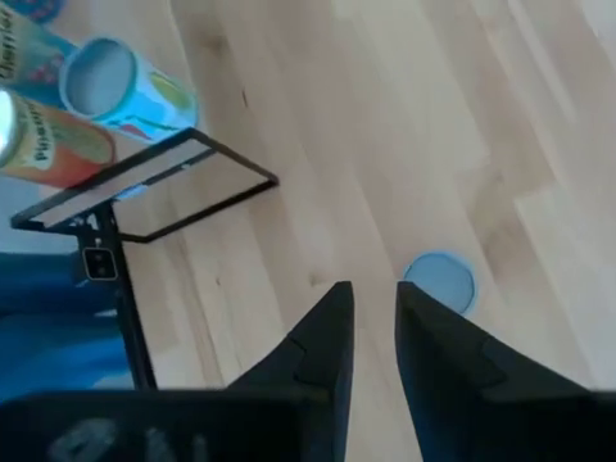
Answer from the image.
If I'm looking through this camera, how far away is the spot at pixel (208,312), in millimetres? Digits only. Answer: 520
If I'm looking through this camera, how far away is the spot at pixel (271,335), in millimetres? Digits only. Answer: 489
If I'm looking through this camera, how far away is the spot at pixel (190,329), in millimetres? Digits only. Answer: 527
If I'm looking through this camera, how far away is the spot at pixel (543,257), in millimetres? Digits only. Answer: 402
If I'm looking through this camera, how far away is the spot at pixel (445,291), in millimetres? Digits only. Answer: 378
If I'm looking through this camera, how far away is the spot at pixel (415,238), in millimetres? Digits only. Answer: 447
